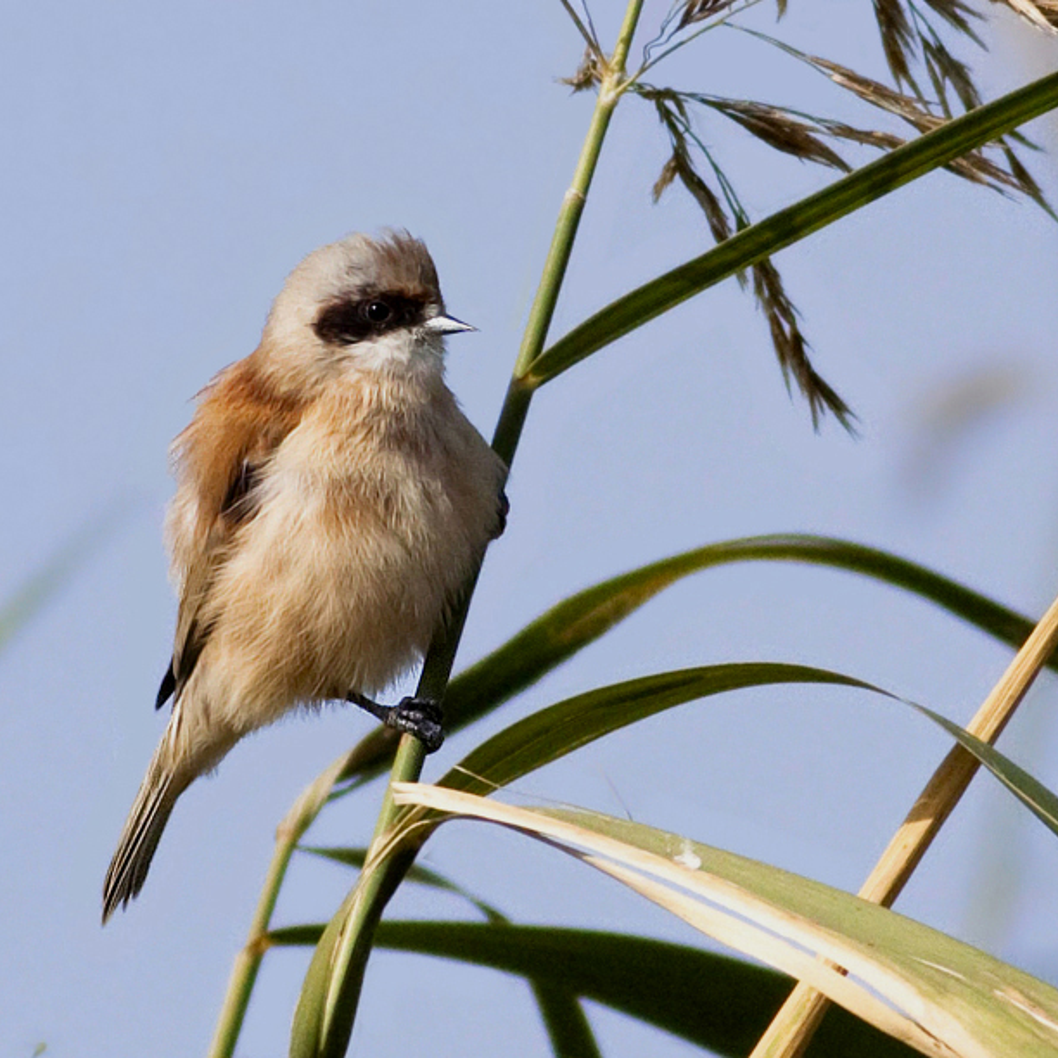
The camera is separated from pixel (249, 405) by 0.326 meters.
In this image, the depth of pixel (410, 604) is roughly 0.307 meters.
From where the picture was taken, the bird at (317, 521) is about 0.312 meters away.
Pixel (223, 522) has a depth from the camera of 0.325 meters.
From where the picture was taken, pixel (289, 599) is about 0.319 meters away.
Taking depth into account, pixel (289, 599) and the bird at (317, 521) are 0.014 meters apart.
